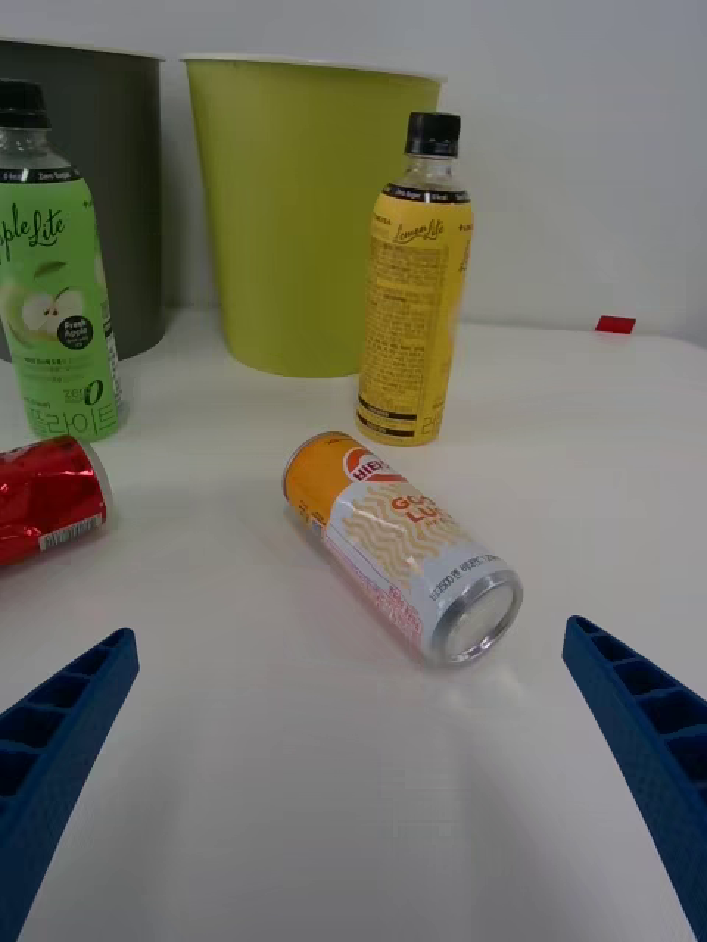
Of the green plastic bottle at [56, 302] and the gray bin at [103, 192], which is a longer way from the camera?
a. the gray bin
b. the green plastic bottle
a
